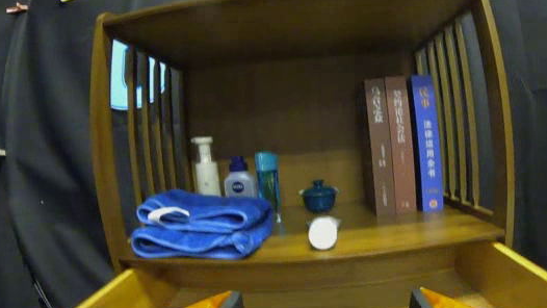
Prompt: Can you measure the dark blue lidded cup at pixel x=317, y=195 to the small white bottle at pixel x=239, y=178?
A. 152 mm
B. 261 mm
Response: A

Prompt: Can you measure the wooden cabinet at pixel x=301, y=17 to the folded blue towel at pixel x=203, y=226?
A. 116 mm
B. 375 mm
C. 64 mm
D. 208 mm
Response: B

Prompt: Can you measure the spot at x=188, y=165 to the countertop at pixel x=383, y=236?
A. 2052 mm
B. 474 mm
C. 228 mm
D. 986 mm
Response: B

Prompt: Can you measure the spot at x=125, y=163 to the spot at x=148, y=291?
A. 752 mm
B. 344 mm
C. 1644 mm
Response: A

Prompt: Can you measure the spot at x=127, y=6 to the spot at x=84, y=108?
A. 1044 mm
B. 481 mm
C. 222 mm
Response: B

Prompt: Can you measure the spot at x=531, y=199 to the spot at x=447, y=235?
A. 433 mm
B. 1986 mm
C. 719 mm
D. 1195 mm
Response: C

